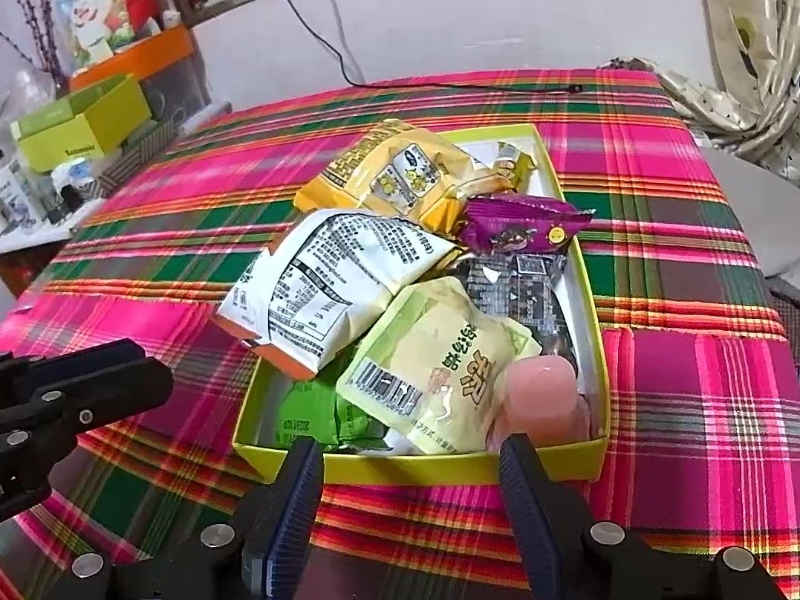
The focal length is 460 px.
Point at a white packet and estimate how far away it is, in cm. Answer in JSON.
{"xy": [304, 300], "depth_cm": 17.8}
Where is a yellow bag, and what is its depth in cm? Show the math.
Pixel: (400, 169)
Edges: (331, 163), (506, 190)
Apparent size = √((506 - 331)² + (190 - 163)²) = 177 px
True size ≈ 9.9 cm
Distance = focal length · true size / apparent size = 460 · 9.9 / 177 = 25.7 cm
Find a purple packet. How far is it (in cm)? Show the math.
Pixel: (503, 222)
Edges: (525, 194), (525, 250)
Apparent size = 250 - 194 = 56 px
True size ≈ 2.8 cm
Distance = focal length · true size / apparent size = 460 · 2.8 / 56 = 23.0 cm
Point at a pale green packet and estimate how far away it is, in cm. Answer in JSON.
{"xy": [424, 370], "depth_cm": 17.8}
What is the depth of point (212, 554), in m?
0.070
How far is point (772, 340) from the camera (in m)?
0.186
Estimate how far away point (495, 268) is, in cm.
21.7
